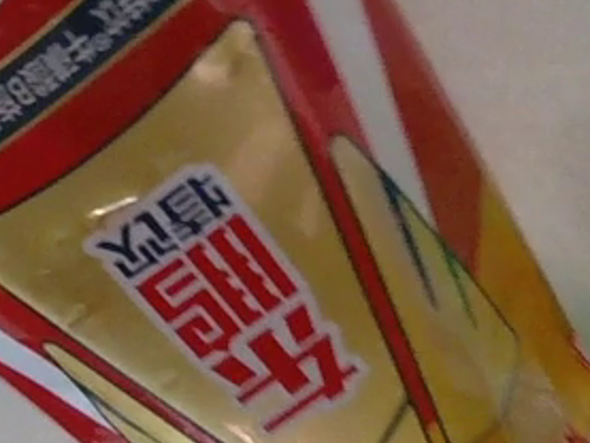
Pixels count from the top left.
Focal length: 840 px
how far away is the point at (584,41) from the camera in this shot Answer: The point at (584,41) has a depth from the camera of 14 cm.
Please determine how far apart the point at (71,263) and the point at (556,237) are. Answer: The segment joining the point at (71,263) and the point at (556,237) has a length of 11 cm.
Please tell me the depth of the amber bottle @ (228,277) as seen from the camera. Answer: The depth of the amber bottle @ (228,277) is 8 cm.
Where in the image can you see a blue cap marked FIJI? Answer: I can't answer that: there isn't a blue cap marked FIJI in the photo.
